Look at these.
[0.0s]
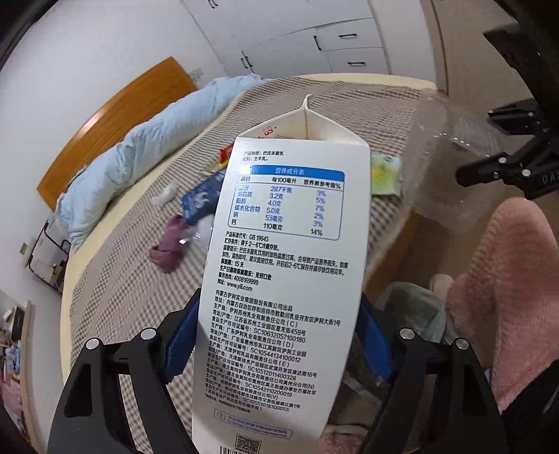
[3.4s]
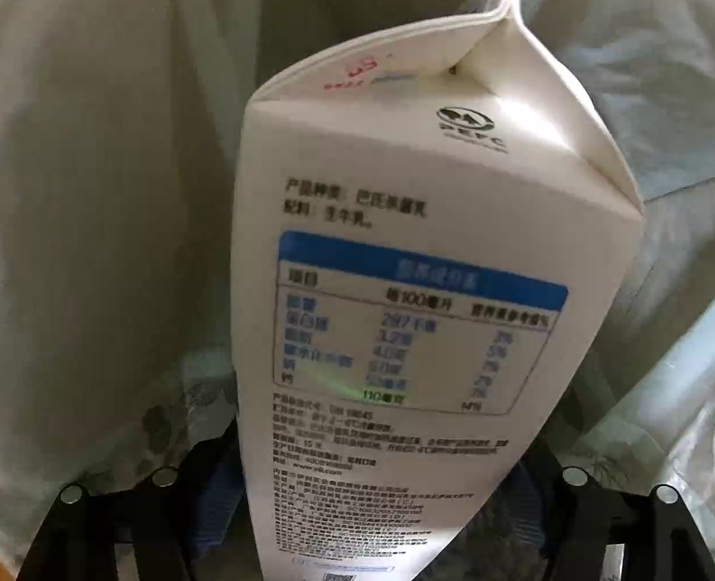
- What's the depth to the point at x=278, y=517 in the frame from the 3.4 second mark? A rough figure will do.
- 0.08 metres
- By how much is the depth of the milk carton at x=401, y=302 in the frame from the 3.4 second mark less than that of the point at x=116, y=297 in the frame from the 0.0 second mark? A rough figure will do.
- 0.37 metres
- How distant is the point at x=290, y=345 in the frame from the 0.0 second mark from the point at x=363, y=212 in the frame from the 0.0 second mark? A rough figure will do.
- 0.06 metres
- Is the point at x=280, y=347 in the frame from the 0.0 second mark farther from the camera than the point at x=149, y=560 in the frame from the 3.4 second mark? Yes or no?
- yes
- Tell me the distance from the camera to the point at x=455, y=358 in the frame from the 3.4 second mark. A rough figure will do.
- 0.06 metres
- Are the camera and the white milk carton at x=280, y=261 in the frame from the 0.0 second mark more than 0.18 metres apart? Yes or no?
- no
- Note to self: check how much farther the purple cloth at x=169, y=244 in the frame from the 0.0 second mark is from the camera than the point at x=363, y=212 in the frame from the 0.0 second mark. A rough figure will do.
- 0.28 metres
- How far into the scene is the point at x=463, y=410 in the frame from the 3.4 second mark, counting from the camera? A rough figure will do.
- 0.06 metres
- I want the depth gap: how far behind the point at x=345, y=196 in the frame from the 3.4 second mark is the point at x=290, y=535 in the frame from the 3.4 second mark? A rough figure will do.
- 0.04 metres
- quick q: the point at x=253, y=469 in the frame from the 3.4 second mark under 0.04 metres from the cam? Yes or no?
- no
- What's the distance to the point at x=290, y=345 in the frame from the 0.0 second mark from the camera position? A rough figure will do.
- 0.08 metres
